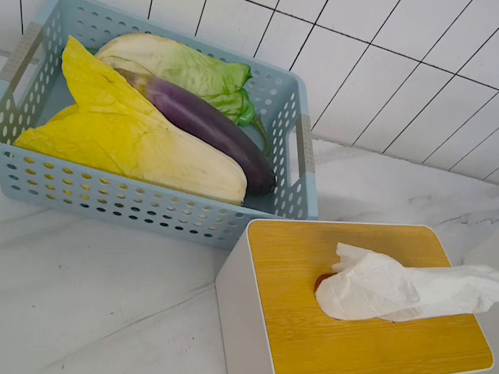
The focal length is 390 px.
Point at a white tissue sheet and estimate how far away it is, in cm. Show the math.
Location: (372, 289)
Edges: (326, 279), (491, 304)
Span in pixels = sqrt((491 - 326)**2 + (304 - 279)**2) = 167 px
Physical span ~ 11.8 cm
Distance = focal length * physical span / span in pixels = 390 * 11.8 / 167 = 27.6 cm
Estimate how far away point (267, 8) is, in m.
0.431
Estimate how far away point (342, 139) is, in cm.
58.4
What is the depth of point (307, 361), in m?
0.269
